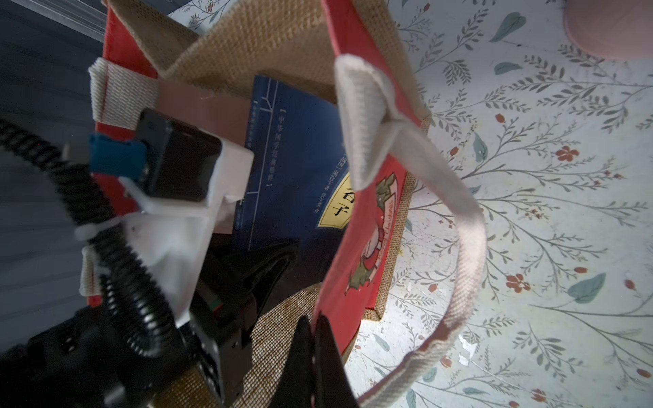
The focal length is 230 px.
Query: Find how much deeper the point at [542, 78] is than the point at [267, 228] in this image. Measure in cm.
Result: approx. 7.9 cm
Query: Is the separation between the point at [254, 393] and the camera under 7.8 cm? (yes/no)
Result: no
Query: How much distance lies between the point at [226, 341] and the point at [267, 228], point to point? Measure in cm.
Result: approx. 6.6 cm
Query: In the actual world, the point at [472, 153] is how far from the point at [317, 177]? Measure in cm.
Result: approx. 20.2 cm
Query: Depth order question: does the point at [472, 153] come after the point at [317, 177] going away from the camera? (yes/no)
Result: yes
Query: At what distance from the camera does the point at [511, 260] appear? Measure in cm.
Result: approx. 24.4 cm
